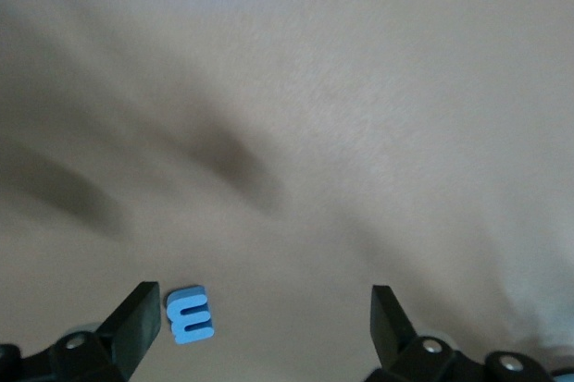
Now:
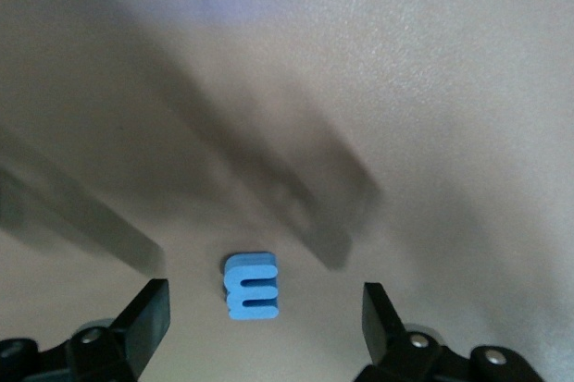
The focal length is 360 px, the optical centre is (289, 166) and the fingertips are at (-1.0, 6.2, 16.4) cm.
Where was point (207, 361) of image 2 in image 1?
out of view
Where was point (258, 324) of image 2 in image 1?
[199, 344]
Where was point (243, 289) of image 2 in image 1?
[182, 317]
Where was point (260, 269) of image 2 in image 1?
[194, 299]
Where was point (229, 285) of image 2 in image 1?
[171, 316]
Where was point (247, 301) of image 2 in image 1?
[188, 326]
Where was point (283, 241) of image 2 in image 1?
[208, 275]
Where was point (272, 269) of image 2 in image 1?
[203, 297]
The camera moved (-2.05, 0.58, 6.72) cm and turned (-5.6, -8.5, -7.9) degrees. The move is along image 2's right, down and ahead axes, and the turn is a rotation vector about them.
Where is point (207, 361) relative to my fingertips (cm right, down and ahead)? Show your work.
In image 1: out of view, so can't triangulate
Estimated depth ≈ 20.1 cm
Right of the camera = (x - centre x) · depth / focal length = (207 - 289) · 20.1 / 360 = -4.6 cm
Down from the camera = (y - centre y) · depth / focal length = (361 - 166) · 20.1 / 360 = 10.9 cm
Offset = (right, down, depth) - fingertips = (-4.6, 10.9, 20.1) - (-1.0, 6.2, 16.4) = (-3.6, 4.7, 3.7) cm
Between the fingers? no
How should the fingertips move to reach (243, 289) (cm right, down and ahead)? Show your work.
In image 1: (182, 317)
Lens distortion: small
Without the rotation = (182, 317) rotated by (5.6, 8.5, 7.9) degrees = (225, 261)
Shift in y = 261 - 289 = -28 px
Pixels from centre = 261 - 166 = 95 px
Depth = (focal length · move down - pixels from centre · move ahead) / shift = (360 · 0.58 - 95 · 6.72) / (-28) = (208.8 - 638.4) / (-28) = -429.6 / (-28) = 15.3 cm
Right of the camera = (x - centre x) · depth / focal length = (243 - 289) · 15.3 / 360 = -2.0 cm
Down from the camera = (y - centre y) · depth / focal length = (289 - 166) · 15.3 / 360 = 5.2 cm
Offset = (right, down, depth) - fingertips = (-2.0, 5.2, 15.3) - (-1.0, 6.2, 16.4) = (-1.0, -1.0, -1.1) cm
Between the fingers? maybe
